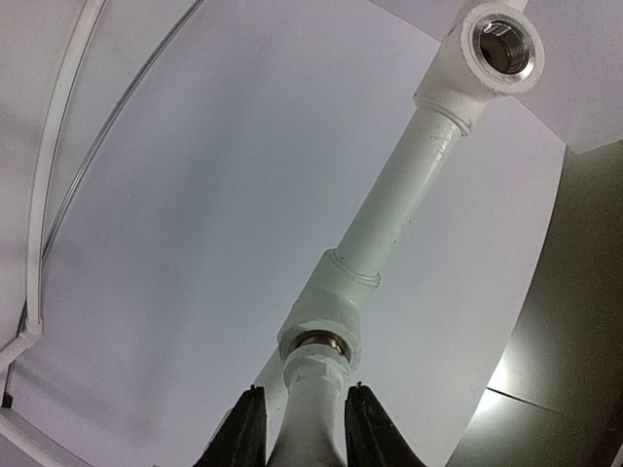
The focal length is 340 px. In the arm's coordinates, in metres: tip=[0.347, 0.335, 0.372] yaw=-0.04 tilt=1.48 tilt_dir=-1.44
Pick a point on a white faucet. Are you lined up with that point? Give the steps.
White faucet: pixel (313, 390)
Where the gripper would land if lowered straight down: (311, 401)
Offset right in the picture: about -0.005 m
Offset up in the picture: about -0.011 m, after correcting for the viewing angle (in raw pixels, the point is above the landing spot)
Picture right, in the arm's axes = (cos(yaw), sin(yaw)) = (cos(-0.04), sin(-0.04)) = (0.999, -0.040)
Picture up, in the arm's axes = (-sin(yaw), cos(yaw)) = (0.040, 0.999)
Move = offset right * picture right + offset up * picture up = -0.005 * (0.999, -0.040) + (-0.011) * (0.040, 0.999) = (-0.005, -0.011) m
Goal = tip + move = (0.347, 0.335) + (-0.005, -0.011) = (0.342, 0.324) m
Distance to move = sqrt((-0.005)^2 + (-0.011)^2) = 0.012 m
Lined up (within 0.02 m)? 0.012 < 0.02, so yes
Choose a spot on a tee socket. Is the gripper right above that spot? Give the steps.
Tee socket: pixel (326, 311)
Where the gripper would land if lowered straight down: (311, 401)
Offset right in the picture: about 0.005 m
Offset up in the picture: about -0.055 m, after correcting for the viewing angle (in raw pixels, the point is above the landing spot)
Picture right, in the arm's axes = (cos(yaw), sin(yaw)) = (cos(-0.04), sin(-0.04)) = (0.999, -0.040)
Picture up, in the arm's axes = (-sin(yaw), cos(yaw)) = (0.040, 0.999)
Move = offset right * picture right + offset up * picture up = 0.005 * (0.999, -0.040) + (-0.055) * (0.040, 0.999) = (0.003, -0.055) m
Goal = tip + move = (0.347, 0.335) + (0.003, -0.055) = (0.350, 0.280) m
Distance to move = sqrt(0.003^2 + (-0.055)^2) = 0.055 m
Lined up (within 0.02 m)? 0.055 >= 0.02, so no
